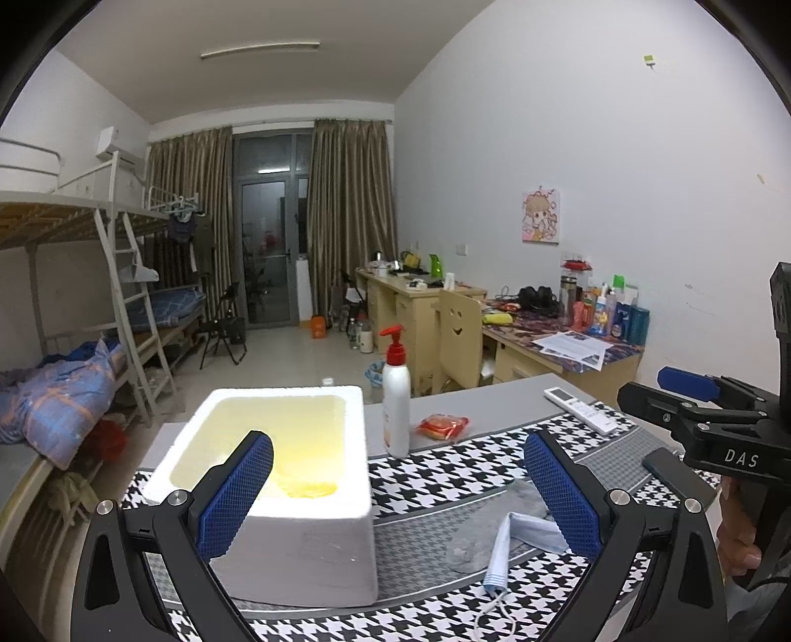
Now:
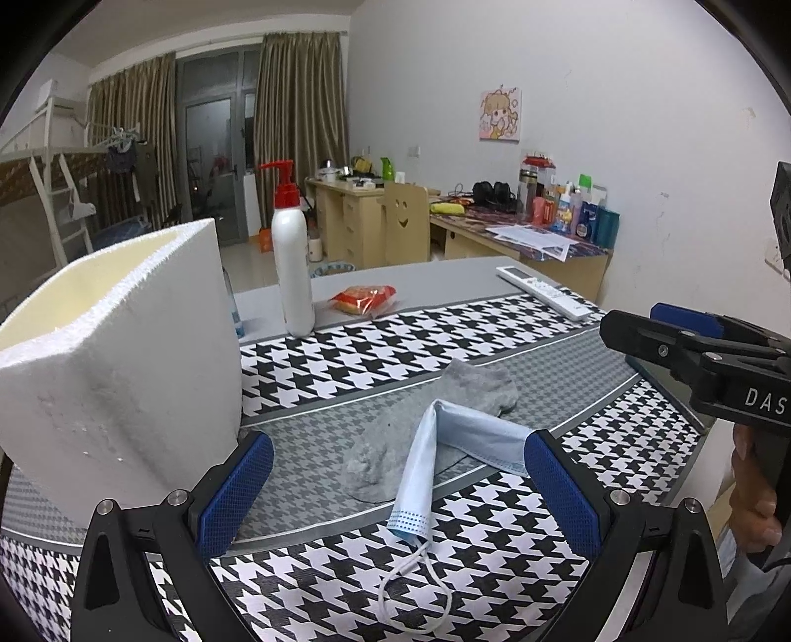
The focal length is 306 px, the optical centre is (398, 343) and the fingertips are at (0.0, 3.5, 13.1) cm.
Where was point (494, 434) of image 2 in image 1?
[543, 530]
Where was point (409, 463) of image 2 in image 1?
[495, 548]
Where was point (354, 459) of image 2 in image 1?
[457, 548]
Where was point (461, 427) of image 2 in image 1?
[524, 527]
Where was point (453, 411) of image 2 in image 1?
[521, 518]
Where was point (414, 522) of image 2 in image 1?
[500, 580]
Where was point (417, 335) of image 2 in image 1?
[487, 457]
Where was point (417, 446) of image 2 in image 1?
[499, 538]
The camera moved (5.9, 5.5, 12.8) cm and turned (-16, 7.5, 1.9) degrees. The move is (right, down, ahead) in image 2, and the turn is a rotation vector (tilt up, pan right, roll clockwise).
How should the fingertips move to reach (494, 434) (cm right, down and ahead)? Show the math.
In image 1: (543, 530)
Lens distortion: too large to triangulate
Depth ≈ 19.4 cm
Right of the camera ≈ 6.5 cm
Down from the camera ≈ 6.2 cm
From the fingertips = (right, down, depth) − fingertips = (6.5, 6.2, 19.4) − (0.0, 3.5, 13.1) = (6.5, 2.7, 6.3) cm
If I closed now, would that point be between the fingertips? no
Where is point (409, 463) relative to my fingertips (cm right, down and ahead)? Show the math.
In image 1: (495, 548)
Lens distortion: too large to triangulate
Depth ≈ 16.7 cm
Right of the camera ≈ 0.6 cm
Down from the camera ≈ 6.9 cm
From the fingertips = (right, down, depth) − fingertips = (0.6, 6.9, 16.7) − (0.0, 3.5, 13.1) = (0.6, 3.4, 3.6) cm
If I closed now, would that point be between the fingertips? no
